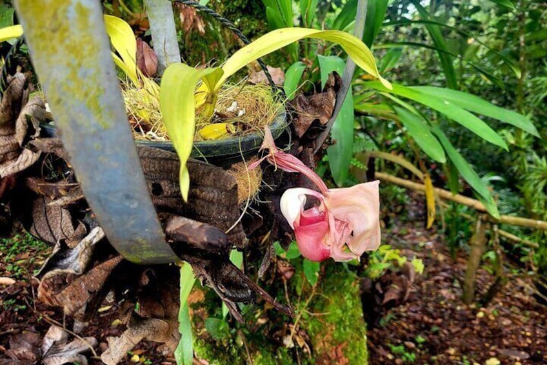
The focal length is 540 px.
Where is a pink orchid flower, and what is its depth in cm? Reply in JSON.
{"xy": [330, 212], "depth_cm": 44.1}
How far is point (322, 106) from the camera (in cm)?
52.2
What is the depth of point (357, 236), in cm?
43.5
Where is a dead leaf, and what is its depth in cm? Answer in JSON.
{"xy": [75, 286], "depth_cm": 39.3}
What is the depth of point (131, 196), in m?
0.342
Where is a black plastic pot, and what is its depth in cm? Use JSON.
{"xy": [214, 146], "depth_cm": 42.7}
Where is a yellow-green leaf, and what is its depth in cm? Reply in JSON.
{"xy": [293, 37], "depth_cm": 44.3}
